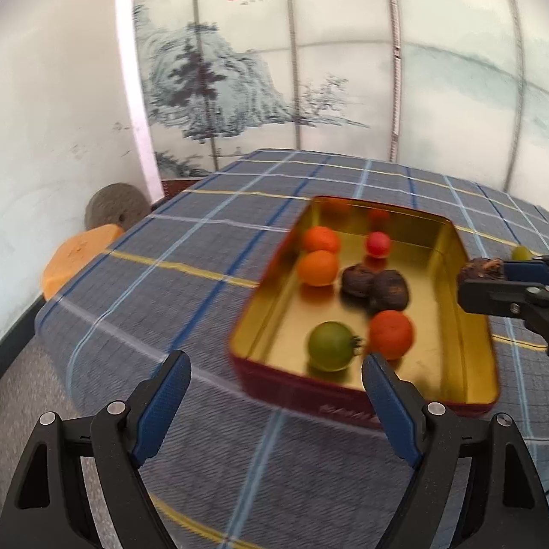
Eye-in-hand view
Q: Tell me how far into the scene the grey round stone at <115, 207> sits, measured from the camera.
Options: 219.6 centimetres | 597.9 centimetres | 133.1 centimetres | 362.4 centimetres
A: 133.1 centimetres
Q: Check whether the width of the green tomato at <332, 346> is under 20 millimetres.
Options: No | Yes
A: No
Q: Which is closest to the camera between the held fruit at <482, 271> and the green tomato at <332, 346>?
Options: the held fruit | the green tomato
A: the held fruit
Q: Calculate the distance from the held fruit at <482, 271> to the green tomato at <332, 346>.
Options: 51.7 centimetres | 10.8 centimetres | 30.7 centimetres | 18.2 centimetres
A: 10.8 centimetres
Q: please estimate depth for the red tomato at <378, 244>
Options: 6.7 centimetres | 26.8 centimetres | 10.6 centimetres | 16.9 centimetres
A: 26.8 centimetres
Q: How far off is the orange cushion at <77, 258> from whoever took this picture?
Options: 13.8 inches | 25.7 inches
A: 25.7 inches
